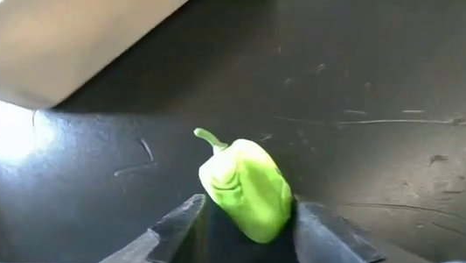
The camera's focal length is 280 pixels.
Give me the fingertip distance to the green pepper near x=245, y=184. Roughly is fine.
approx. 2 centimeters

